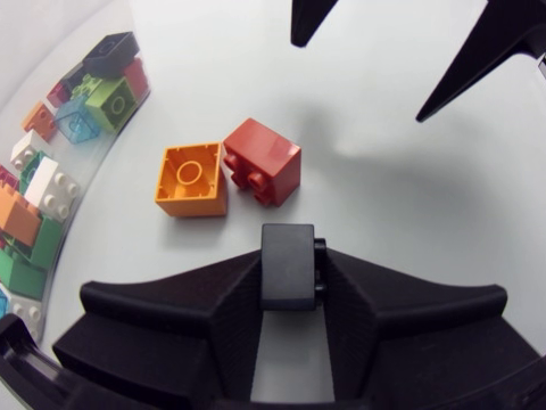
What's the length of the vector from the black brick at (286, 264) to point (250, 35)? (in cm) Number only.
21.6

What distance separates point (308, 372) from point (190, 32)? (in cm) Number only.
30.6

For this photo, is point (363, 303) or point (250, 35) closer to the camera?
point (363, 303)

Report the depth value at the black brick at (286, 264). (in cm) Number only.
9.3

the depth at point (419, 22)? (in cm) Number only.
21.8

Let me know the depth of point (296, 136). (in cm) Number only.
15.1

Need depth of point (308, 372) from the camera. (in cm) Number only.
9.8

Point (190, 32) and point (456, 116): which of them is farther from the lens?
point (190, 32)

